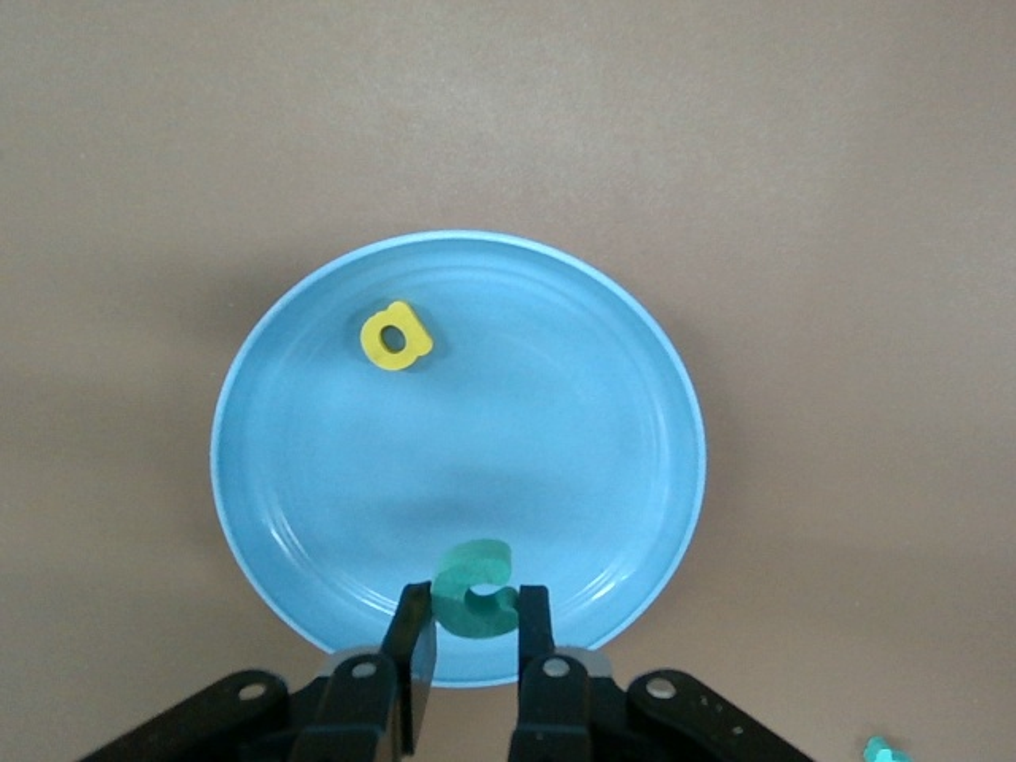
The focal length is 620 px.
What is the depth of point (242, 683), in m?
0.11
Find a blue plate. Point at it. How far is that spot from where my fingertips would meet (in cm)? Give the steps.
Where the fingertips would meet: at (474, 620), depth ≈ 16.4 cm
Blue plate: at (545, 432), depth ≈ 26.6 cm
Ahead = object depth - fingertip depth = 26.6 - 16.4 = 10.2 cm
Right of the fingertips ≈ 2.4 cm
Down from the fingertips ≈ -4.3 cm
Straight-line distance = √(ahead² + right² + down²) = √(10.2² + 2.4² + (-4.3)²) = 11.3 cm
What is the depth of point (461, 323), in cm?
25.1
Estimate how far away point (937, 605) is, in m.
0.31
